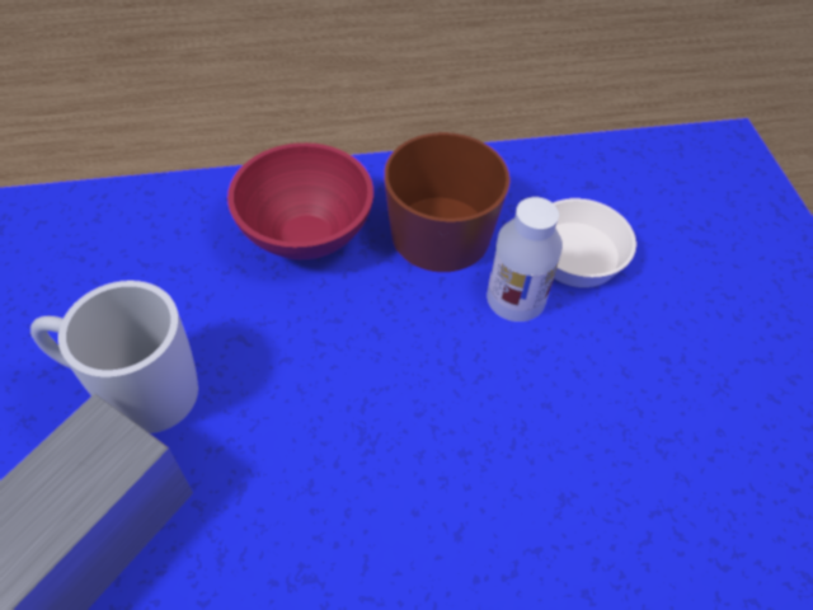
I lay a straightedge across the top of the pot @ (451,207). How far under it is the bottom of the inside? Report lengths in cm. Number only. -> 6.8
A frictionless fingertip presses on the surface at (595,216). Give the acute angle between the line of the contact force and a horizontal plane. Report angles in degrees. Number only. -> 18
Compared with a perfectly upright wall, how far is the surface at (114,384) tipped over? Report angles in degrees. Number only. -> 0
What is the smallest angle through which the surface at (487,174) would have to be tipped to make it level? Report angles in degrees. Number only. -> 84
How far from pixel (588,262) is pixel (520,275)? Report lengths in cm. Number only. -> 10.9
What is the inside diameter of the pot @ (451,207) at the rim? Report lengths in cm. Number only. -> 9.5
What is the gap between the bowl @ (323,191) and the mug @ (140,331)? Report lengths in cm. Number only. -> 9.2
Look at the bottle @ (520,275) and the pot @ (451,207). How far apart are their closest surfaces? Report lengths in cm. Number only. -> 1.7
